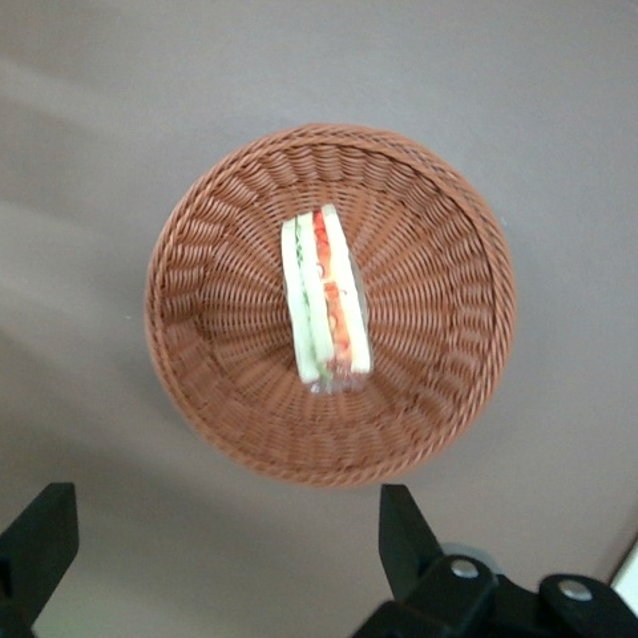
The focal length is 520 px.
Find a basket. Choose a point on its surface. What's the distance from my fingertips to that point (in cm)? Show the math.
Where the fingertips would meet: pixel (232, 491), depth ≈ 16.3 cm
Basket: pixel (424, 239), depth ≈ 43.1 cm
Ahead = object depth − fingertip depth = 43.1 − 16.3 = 26.8 cm
Right of the fingertips ≈ 14.1 cm
Down from the fingertips ≈ -12.4 cm
Straight-line distance = √(ahead² + right² + down²) = √(26.8² + 14.1² + (-12.4)²) = 32.7 cm
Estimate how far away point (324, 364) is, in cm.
34.3
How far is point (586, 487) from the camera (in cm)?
47.8
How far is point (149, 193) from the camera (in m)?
0.458
